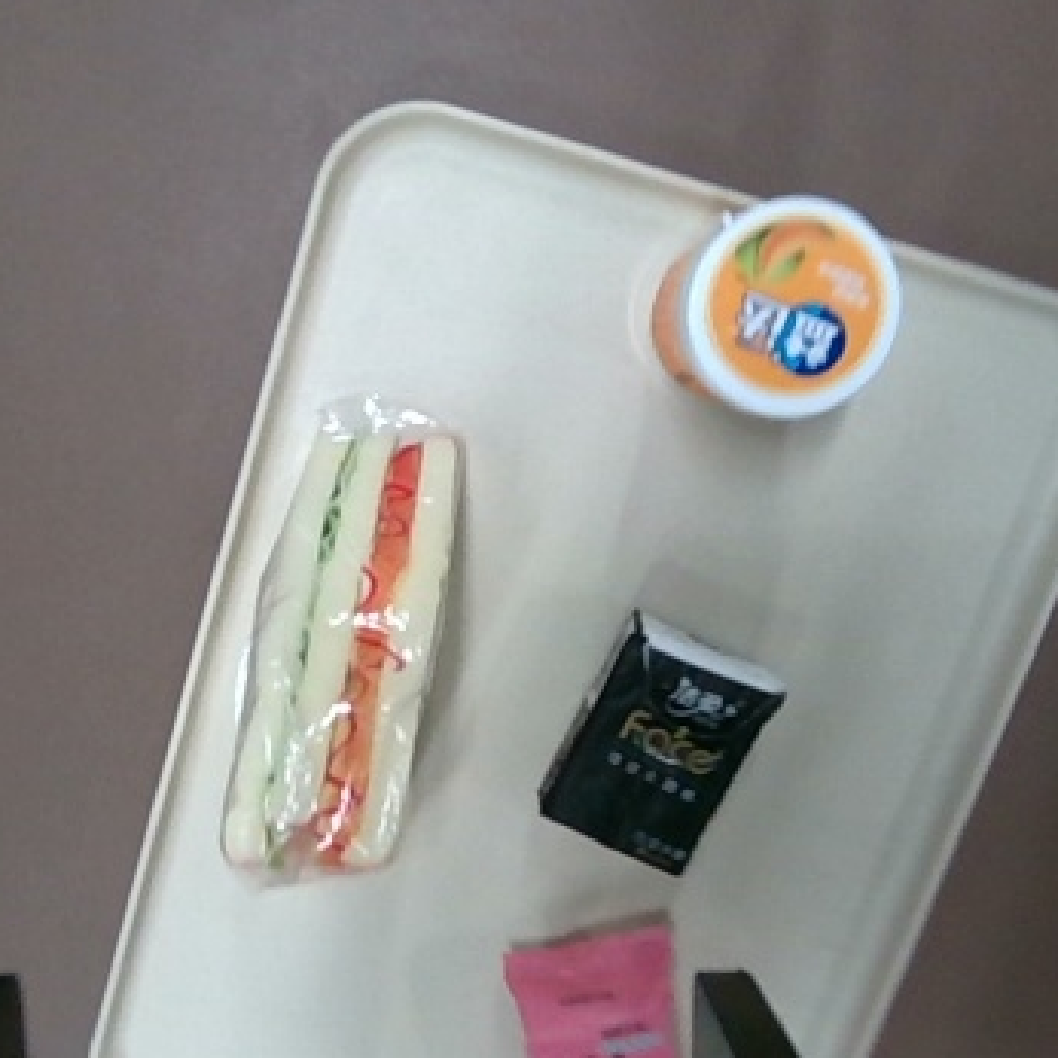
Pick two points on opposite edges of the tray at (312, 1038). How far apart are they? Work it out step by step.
Real span ≈ 26.7 cm
Edge pixels: (209, 600), (963, 825)
Span in the image = sqrt((963 - 209)^2 + (825 - 600)^2) = 787 px
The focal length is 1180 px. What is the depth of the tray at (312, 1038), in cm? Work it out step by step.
Depth = focal length * real span / span in the image = 1180 * 26.7 / 787 = 40.0 cm
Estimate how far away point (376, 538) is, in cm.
36.7
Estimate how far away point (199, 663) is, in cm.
39.5
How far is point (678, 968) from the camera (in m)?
0.412
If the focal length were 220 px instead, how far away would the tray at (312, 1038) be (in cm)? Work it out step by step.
Depth = focal length * real span / span in the image = 220 * 26.7 / 787 = 7.5 cm
